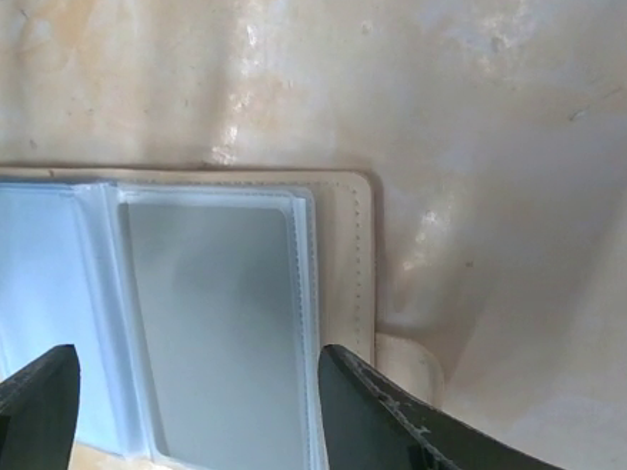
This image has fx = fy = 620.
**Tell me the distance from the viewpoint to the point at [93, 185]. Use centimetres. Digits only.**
17.6

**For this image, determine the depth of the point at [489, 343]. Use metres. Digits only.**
0.149

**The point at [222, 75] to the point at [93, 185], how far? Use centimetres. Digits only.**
5.3

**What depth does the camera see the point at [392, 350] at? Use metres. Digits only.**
0.160

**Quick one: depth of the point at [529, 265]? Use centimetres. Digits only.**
14.1

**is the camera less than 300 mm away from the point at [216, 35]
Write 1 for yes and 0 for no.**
1

